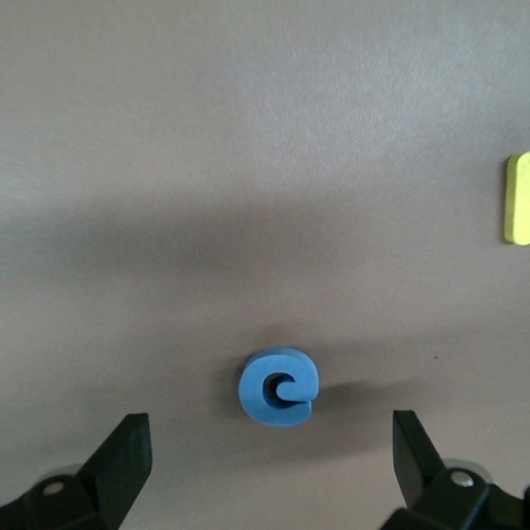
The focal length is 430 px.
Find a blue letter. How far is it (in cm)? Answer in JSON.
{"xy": [278, 387], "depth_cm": 16.8}
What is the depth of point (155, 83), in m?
0.15
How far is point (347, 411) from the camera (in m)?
0.18
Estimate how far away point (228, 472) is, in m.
0.18
